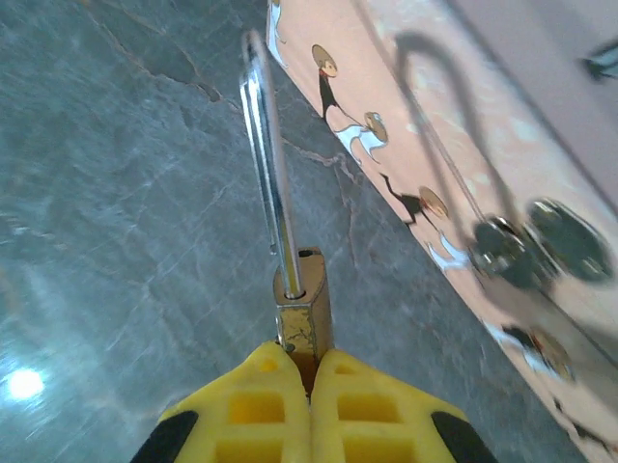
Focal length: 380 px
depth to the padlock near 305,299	0.081m.
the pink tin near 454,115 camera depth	0.086m.
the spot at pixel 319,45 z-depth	0.121m.
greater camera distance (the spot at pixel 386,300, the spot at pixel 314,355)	The spot at pixel 386,300.
